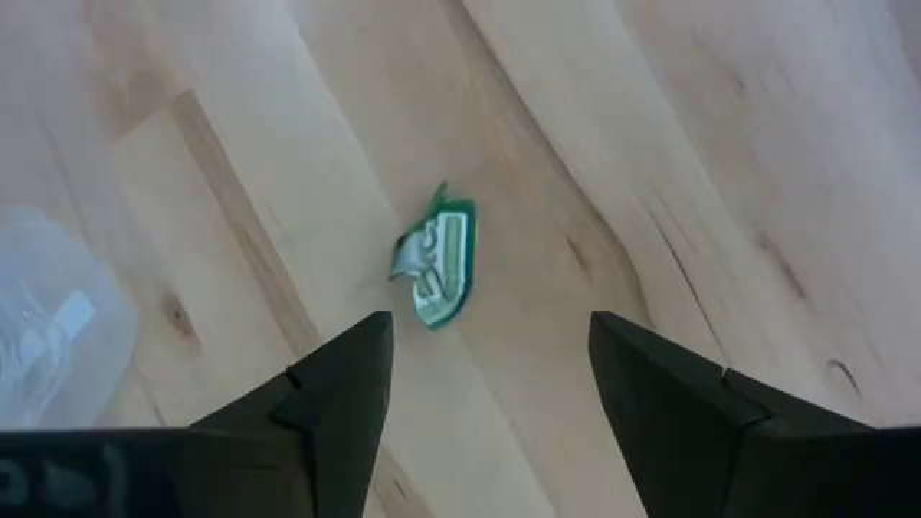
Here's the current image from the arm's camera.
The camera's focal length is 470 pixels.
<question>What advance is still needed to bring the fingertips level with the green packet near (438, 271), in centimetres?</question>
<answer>About 3.5 centimetres, forward only.</answer>
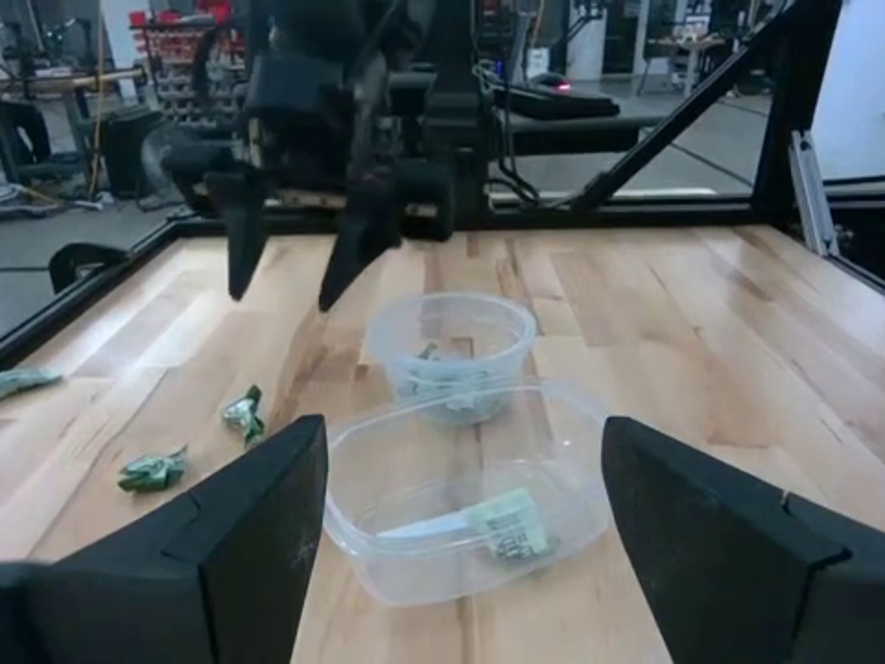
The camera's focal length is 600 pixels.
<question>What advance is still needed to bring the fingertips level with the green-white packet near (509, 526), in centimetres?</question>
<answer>About 13.3 centimetres, forward only.</answer>
